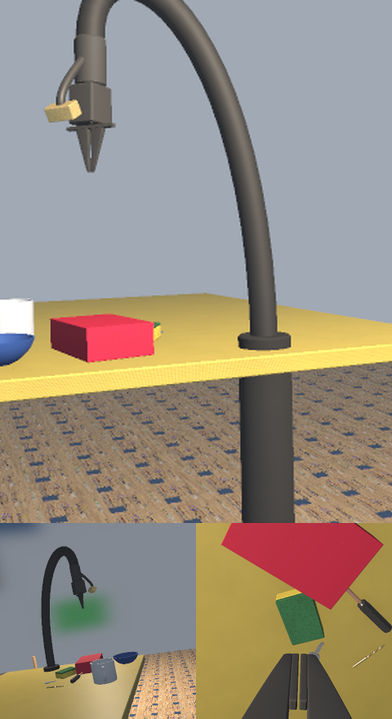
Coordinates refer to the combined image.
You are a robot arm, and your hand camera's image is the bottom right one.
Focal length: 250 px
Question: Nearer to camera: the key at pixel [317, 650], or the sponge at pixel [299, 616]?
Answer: The sponge.

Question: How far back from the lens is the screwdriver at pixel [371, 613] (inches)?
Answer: Approx. 16.0 inches.

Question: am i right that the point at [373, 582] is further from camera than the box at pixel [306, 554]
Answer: Yes.

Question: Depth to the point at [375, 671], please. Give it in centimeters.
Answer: Approx. 49.5 centimeters.

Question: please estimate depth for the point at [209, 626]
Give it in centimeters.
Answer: Approx. 44.5 centimeters.

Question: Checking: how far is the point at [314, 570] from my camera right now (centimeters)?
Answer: Approx. 33.3 centimeters.

